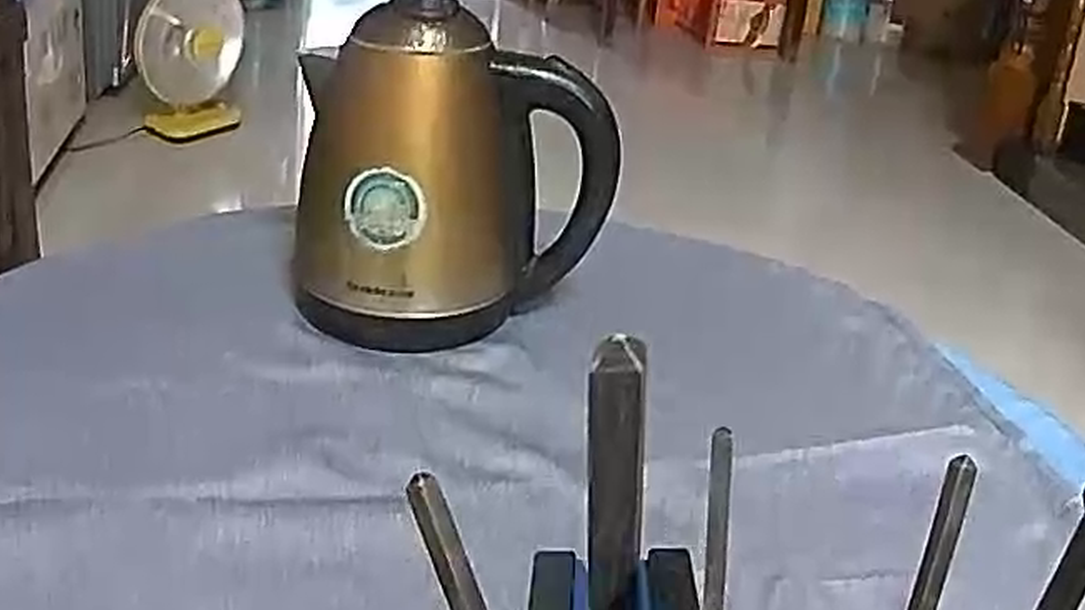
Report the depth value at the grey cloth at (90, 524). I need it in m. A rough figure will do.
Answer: It's roughly 0.47 m from the lens.
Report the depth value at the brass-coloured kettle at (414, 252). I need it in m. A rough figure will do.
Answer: It's roughly 0.63 m from the lens.
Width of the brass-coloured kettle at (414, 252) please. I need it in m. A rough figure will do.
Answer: I'd say 0.20 m.
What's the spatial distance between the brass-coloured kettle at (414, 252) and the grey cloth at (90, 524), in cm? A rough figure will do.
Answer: Best guess: 26 cm.
